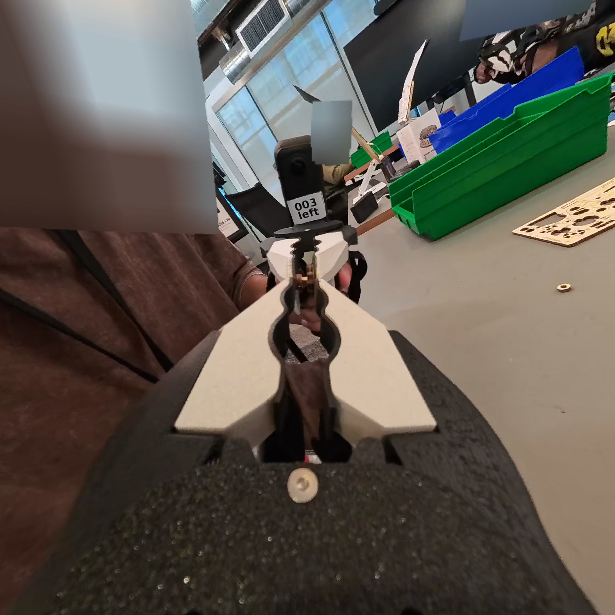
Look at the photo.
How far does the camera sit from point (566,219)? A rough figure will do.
31 centimeters
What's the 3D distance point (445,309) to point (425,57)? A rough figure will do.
385 centimeters
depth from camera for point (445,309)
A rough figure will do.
31 centimeters
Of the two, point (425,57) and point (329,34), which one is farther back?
Point (329,34)
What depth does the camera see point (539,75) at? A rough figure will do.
63 centimeters
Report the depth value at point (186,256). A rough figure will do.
29 centimeters
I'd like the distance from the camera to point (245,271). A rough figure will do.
40 centimeters
